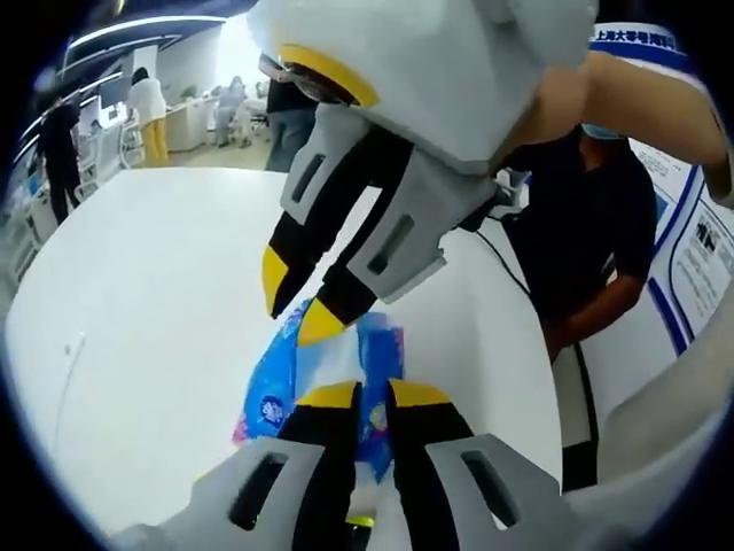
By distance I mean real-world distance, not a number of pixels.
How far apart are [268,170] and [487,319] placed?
1.302m

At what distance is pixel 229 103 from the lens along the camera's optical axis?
240.7cm

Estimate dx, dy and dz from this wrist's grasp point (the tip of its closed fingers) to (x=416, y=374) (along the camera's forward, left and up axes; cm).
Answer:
(7.4, -3.9, -3.8)

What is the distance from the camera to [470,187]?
73mm

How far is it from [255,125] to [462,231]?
3.578 metres

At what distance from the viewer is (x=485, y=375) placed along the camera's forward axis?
20.4 cm

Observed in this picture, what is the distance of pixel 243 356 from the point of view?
17.9 cm

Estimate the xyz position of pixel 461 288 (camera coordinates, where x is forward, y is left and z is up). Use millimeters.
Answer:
(283, -105, -18)

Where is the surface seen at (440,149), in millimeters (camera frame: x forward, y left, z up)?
(58, -18, 33)

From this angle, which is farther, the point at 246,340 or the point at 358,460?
the point at 246,340

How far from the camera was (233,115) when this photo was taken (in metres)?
2.443

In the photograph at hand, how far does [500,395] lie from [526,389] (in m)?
0.038

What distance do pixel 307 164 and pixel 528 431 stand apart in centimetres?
27.8

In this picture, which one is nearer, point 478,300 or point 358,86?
point 358,86

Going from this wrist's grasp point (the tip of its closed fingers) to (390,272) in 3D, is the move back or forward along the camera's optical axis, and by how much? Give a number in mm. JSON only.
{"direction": "back", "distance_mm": 28}

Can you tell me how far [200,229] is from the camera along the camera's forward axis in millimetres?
280

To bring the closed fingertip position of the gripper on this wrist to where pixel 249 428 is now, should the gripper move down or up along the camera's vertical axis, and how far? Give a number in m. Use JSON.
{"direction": "down", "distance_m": 0.041}

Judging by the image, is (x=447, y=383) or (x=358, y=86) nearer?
(x=358, y=86)

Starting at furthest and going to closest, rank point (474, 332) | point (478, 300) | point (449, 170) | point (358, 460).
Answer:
point (478, 300)
point (474, 332)
point (358, 460)
point (449, 170)

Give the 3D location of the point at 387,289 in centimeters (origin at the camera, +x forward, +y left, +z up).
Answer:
(9.9, -0.5, -0.7)

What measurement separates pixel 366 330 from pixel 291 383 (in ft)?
0.203

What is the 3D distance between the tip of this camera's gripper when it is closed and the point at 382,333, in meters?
0.042

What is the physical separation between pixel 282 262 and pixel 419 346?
0.502 ft

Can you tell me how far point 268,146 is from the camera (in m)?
2.705

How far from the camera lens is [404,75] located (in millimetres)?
37

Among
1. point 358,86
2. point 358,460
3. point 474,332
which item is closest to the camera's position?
point 358,86

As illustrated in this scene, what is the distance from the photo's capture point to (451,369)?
0.206m
